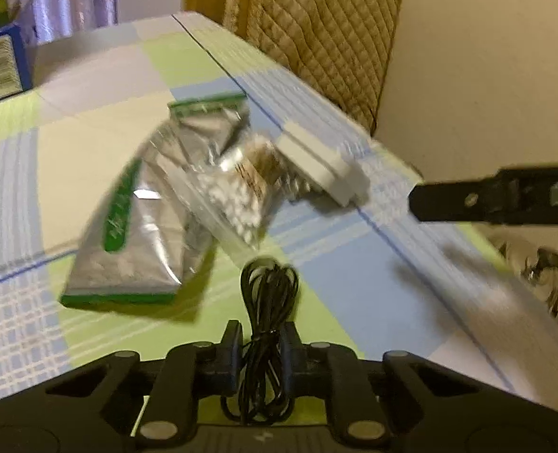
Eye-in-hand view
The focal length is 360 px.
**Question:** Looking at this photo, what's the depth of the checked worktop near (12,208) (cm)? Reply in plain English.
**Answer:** The camera is separated from the checked worktop near (12,208) by 21.9 cm.

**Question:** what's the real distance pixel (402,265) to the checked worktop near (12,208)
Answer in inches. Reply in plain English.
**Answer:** The distance from pixel (402,265) to the checked worktop near (12,208) is 11.8 in.

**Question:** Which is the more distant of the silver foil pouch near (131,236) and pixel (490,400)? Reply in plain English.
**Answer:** Comparing pixel (490,400) and the silver foil pouch near (131,236), the more distant object is the silver foil pouch near (131,236).

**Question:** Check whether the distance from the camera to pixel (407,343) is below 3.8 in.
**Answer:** no

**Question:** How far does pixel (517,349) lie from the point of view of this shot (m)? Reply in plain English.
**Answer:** The distance from the camera to pixel (517,349) is 0.205 m.

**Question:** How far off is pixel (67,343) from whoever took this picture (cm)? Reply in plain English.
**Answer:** Pixel (67,343) appears at a camera distance of 16.7 cm.

